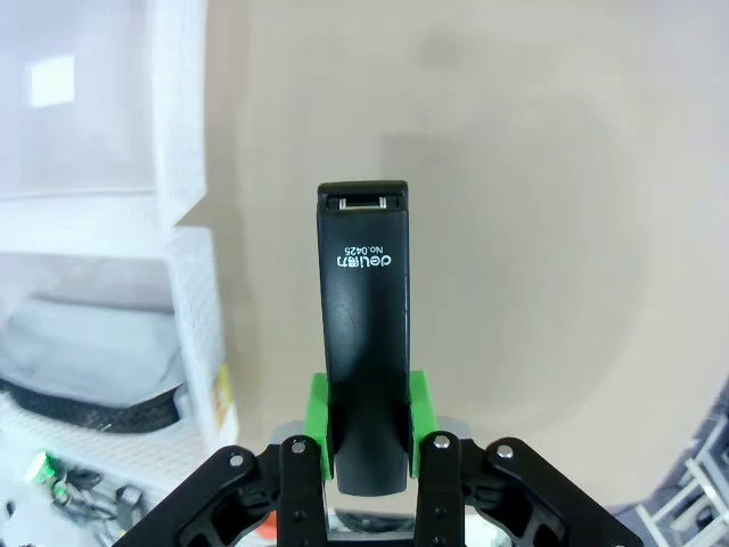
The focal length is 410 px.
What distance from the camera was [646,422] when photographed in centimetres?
32.9

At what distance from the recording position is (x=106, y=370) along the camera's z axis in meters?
0.27

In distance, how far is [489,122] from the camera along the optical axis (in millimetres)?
230

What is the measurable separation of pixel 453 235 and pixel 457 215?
13 mm

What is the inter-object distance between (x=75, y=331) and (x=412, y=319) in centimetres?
28.7

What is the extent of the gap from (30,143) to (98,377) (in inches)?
7.76

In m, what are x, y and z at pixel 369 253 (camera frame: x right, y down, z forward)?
(0.001, -0.008, 0.113)

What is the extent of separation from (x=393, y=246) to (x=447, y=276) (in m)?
0.17

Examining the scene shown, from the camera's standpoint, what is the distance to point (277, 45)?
216 millimetres

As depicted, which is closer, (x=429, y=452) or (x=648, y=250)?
(x=429, y=452)

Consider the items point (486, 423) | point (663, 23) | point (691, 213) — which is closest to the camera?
point (663, 23)

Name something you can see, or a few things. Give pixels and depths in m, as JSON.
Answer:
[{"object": "slim black plastic stapler", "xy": [365, 319], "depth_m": 0.117}]

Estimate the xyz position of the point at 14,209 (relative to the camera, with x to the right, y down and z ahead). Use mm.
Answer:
(-282, -58, 241)

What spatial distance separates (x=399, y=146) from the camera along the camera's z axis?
0.788 feet

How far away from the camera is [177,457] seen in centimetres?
31.2

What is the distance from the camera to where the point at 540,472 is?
9.1cm

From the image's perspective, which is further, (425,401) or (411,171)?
(411,171)

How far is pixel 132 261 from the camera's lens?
0.915 feet
